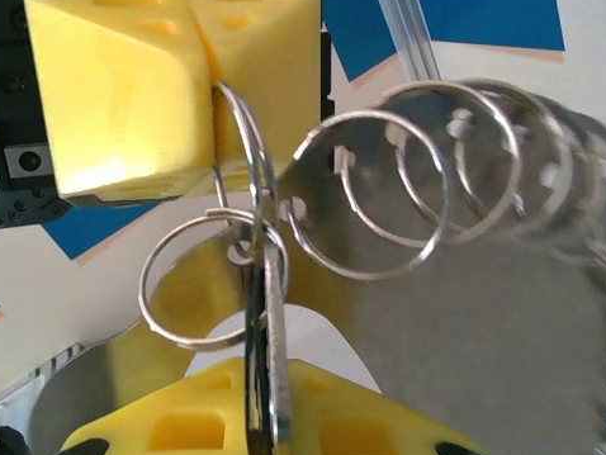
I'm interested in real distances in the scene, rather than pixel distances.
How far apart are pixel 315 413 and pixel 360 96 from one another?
80.6cm

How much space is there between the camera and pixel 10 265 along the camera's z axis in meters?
0.694

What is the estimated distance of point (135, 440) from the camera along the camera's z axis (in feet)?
0.208

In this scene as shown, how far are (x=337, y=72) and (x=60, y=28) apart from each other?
2.520 feet

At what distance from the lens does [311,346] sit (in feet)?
1.903

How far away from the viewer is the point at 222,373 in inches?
3.31

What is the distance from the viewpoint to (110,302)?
0.779 metres

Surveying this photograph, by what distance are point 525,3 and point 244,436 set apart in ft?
2.210

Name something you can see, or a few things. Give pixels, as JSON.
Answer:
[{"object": "keys", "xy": [271, 327]}]

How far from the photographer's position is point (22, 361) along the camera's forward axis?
2.487 ft

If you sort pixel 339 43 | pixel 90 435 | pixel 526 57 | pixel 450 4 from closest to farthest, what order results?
pixel 90 435
pixel 526 57
pixel 450 4
pixel 339 43

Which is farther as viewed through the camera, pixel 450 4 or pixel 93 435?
pixel 450 4

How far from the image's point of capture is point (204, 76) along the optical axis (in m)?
0.063

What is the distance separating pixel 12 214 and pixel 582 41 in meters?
0.601

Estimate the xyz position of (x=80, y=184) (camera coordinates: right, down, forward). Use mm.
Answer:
(-36, -7, 79)

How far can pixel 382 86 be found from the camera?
2.765 ft

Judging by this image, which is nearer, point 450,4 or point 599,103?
point 599,103

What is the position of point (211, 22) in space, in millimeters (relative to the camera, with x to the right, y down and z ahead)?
(-14, -31, 72)
